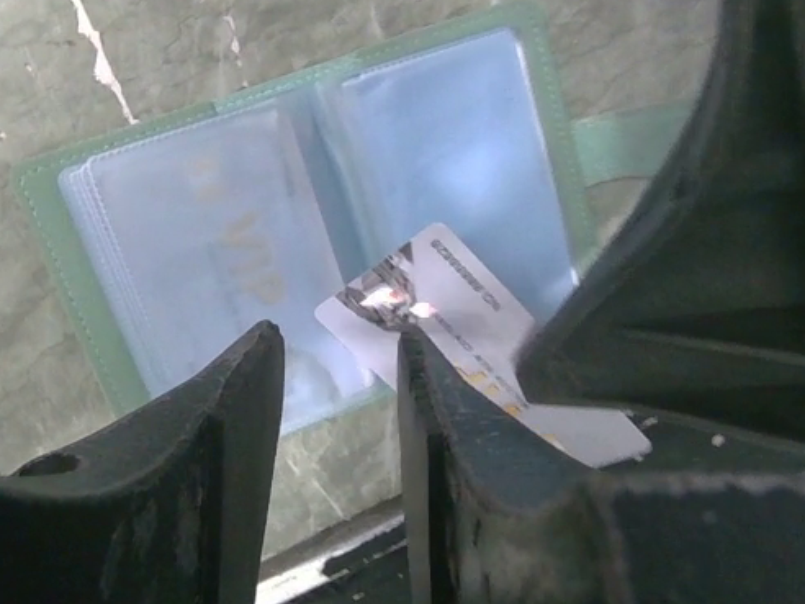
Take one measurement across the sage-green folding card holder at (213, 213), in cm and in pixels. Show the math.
Real size: about 16.1 cm
Edge pixels: (73, 323), (577, 157)
Apparent size = sqrt((577 - 73)^2 + (323 - 157)^2) = 531 px
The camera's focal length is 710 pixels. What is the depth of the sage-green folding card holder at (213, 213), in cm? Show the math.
Depth = focal length * real size / apparent size = 710 * 16.1 / 531 = 21.5 cm
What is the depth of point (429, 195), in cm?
21.1
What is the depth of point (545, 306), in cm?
22.6
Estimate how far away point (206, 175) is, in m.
0.204
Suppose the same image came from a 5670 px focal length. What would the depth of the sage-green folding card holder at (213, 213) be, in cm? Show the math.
Depth = focal length * real size / apparent size = 5670 * 16.1 / 531 = 171.9 cm
